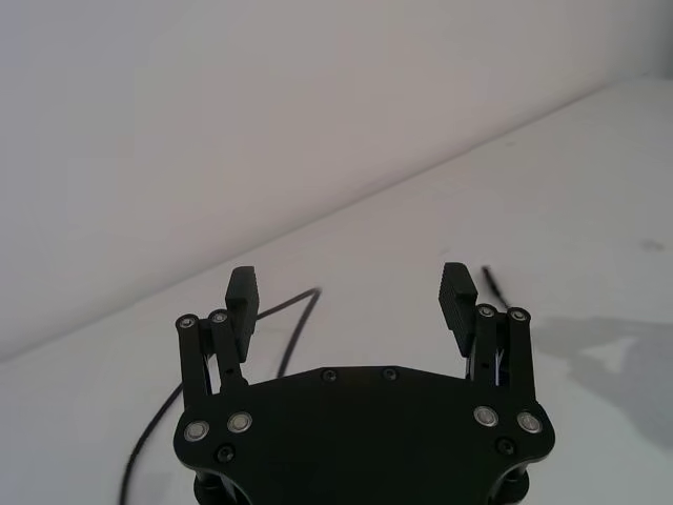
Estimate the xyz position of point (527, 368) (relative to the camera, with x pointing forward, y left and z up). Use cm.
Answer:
(12.6, -5.9, -3.5)

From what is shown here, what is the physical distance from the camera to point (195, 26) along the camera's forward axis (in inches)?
16.11

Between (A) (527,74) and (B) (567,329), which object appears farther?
(A) (527,74)

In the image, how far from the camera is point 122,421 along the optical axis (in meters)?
0.380

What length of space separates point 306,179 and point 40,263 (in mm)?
319

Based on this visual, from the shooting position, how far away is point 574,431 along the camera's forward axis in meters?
0.260

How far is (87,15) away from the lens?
0.369m

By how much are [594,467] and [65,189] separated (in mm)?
507

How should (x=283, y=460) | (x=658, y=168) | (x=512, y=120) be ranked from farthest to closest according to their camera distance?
(x=512, y=120)
(x=658, y=168)
(x=283, y=460)

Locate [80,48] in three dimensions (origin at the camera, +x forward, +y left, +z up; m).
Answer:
(0.382, 0.238, 0.192)

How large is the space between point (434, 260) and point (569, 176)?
0.216 metres

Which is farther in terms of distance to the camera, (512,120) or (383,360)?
(512,120)

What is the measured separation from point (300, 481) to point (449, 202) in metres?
0.477

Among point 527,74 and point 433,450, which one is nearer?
point 433,450

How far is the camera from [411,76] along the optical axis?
0.535 m

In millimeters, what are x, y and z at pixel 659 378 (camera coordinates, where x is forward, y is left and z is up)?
(279, -221, -84)

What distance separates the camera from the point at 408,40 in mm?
509

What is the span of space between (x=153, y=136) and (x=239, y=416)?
42.3 cm

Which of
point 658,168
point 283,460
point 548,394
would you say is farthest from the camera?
point 658,168

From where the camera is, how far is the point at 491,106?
1.995 ft

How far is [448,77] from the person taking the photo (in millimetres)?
554

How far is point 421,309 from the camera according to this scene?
1.252ft

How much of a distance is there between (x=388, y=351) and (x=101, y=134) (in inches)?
14.19
